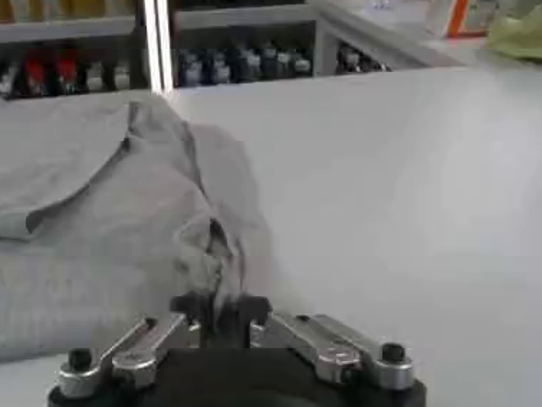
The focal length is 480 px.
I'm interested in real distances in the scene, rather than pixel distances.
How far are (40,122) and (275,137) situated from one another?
0.19 m

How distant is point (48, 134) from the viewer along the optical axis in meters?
0.35

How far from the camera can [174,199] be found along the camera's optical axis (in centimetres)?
28.4

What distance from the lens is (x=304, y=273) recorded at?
253 mm

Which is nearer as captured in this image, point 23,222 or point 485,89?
point 23,222

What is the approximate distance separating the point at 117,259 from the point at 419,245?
0.551ft

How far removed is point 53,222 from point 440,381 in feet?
0.68

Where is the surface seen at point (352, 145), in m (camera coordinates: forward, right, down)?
(0.381, 0.062, -0.045)

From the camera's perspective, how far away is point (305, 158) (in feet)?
1.18

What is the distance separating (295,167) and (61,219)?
166 mm

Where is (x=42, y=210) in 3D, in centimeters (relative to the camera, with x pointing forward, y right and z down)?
(25.4, -12.9, 0.4)

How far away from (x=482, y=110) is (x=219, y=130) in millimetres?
246

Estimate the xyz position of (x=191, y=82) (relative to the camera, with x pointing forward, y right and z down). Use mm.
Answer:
(1212, -205, -311)

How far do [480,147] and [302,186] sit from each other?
0.522 feet

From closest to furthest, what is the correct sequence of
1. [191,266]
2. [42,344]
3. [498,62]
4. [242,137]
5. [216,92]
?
[42,344] < [191,266] < [242,137] < [216,92] < [498,62]

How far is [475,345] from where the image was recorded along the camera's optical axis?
0.22 meters

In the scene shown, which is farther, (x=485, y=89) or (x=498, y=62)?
(x=498, y=62)

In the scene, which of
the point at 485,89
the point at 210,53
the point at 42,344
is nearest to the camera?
the point at 42,344

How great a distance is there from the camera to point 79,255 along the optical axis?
0.24 m

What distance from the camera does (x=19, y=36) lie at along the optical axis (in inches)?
40.98

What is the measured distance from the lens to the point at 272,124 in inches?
16.02

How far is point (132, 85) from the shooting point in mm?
1203
